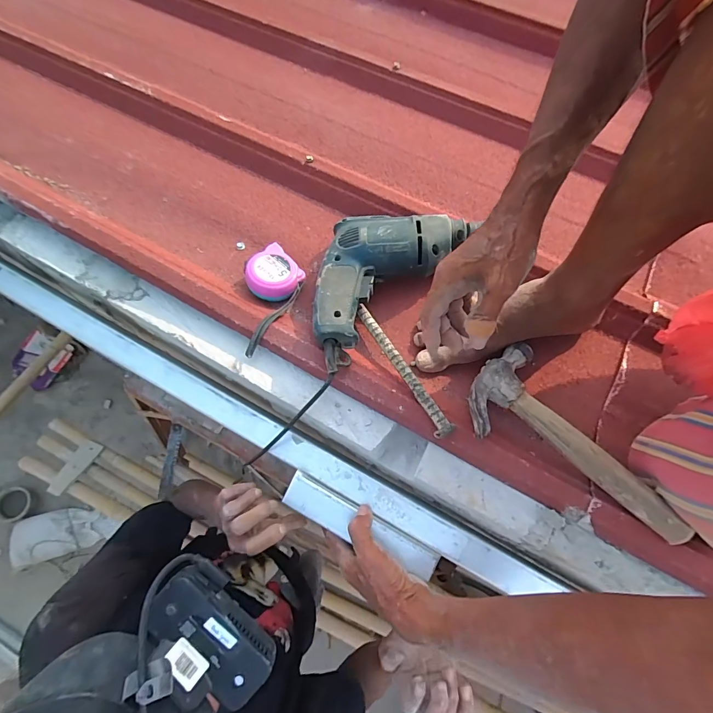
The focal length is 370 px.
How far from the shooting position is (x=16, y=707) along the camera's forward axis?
25.3cm

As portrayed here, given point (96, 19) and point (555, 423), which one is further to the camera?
point (96, 19)

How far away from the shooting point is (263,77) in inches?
25.22

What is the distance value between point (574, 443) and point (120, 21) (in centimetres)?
102.6

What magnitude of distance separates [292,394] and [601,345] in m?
0.392

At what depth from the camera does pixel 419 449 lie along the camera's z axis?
1.503ft

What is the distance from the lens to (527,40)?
70.8 cm

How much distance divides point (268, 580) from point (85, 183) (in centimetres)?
77.8

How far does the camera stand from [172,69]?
636mm

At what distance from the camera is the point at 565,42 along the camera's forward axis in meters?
0.282

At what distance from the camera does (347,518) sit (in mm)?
429

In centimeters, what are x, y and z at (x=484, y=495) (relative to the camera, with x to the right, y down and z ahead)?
(13.7, 14.9, 39.8)

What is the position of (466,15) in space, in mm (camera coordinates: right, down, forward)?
(209, -649, 712)

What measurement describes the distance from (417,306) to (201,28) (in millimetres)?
697

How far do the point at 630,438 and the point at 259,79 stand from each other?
766 millimetres

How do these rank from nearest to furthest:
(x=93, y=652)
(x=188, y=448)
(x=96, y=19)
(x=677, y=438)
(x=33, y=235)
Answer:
(x=93, y=652) < (x=677, y=438) < (x=33, y=235) < (x=96, y=19) < (x=188, y=448)

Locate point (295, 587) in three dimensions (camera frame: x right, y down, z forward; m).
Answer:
(-0.139, 0.528, 0.853)

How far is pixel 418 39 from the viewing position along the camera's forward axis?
693 mm

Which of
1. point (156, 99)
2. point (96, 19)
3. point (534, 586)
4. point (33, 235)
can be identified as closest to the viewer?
point (534, 586)

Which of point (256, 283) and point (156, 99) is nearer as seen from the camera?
point (256, 283)

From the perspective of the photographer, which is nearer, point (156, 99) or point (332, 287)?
point (332, 287)

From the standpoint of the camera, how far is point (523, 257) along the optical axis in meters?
0.303

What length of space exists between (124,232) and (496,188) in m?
0.533
